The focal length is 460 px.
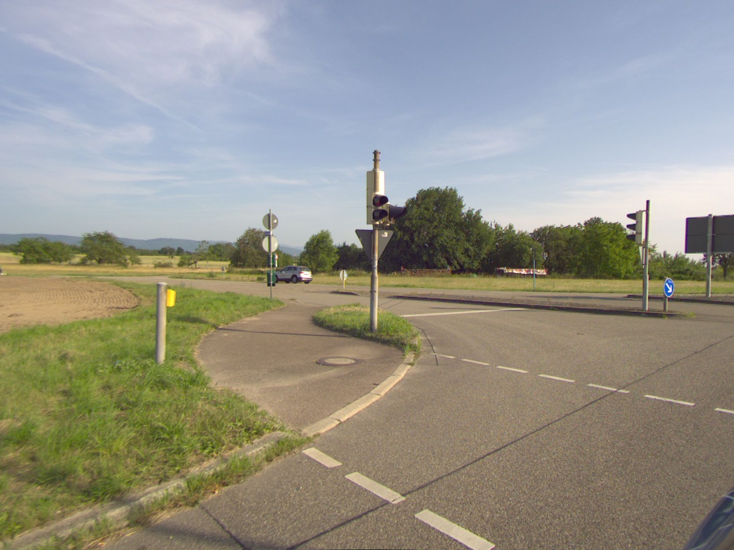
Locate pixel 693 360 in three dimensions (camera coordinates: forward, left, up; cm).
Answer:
(737, -533, -134)

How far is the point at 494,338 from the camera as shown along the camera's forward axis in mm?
9660

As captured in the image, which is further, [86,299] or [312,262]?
[312,262]

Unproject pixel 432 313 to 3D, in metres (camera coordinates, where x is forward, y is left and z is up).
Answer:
(14.88, -2.16, -1.21)

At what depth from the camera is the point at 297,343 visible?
28.6 ft

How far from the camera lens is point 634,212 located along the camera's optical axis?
52.0 feet

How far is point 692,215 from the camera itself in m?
22.6

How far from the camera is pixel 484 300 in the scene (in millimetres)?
19610

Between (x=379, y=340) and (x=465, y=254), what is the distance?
7069cm

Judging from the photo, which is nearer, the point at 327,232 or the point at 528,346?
the point at 528,346

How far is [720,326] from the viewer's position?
1179 centimetres

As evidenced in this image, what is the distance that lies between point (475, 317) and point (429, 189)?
68405mm

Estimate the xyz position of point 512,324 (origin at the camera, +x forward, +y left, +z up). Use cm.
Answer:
(1192, -382, -126)

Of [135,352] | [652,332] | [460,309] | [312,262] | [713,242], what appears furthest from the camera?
[312,262]

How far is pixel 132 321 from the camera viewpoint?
1013 cm

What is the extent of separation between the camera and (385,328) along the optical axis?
9.44m

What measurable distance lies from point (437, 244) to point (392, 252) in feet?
26.8

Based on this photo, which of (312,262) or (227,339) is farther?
(312,262)

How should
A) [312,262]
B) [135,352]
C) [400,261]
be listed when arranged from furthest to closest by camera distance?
[400,261]
[312,262]
[135,352]

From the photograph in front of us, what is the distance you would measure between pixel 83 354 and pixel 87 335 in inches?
79.1

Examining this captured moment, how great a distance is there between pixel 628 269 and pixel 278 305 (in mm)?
66387

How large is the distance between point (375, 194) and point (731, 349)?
728 centimetres

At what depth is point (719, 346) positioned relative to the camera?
8706mm
